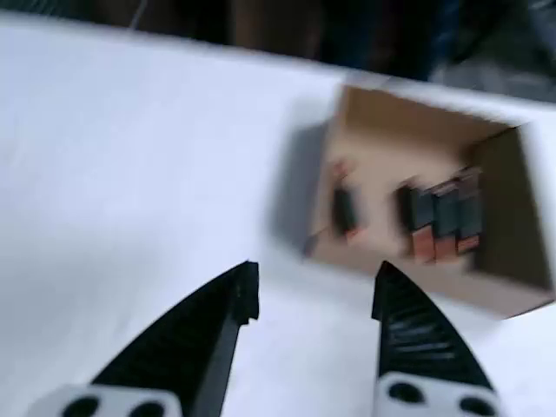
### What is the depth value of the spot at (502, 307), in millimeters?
271 mm.

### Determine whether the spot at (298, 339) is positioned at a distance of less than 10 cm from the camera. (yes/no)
no

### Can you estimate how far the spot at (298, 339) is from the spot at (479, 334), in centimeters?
About 13.0 cm.

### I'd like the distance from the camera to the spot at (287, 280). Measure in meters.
Looks like 0.283 m.

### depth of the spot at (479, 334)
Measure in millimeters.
That's 277 mm.

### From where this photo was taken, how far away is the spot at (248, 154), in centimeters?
The spot at (248, 154) sits about 34.4 cm away.

